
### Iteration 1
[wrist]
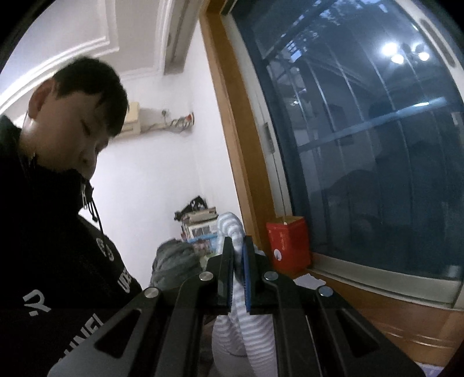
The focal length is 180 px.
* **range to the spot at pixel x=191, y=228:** 105.5 cm.
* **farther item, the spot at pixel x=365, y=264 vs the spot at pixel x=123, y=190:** The spot at pixel x=123, y=190.
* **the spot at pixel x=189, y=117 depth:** 128.1 cm.
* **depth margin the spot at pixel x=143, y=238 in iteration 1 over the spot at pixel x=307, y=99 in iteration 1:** 76.9 cm.

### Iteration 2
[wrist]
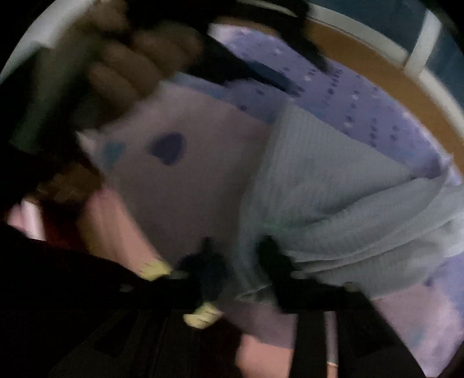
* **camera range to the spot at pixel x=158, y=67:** 7.4 cm.
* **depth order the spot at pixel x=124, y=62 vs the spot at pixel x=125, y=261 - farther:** The spot at pixel x=125, y=261.
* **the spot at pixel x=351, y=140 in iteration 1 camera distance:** 37.8 cm.
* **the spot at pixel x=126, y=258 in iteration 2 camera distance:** 96.7 cm.
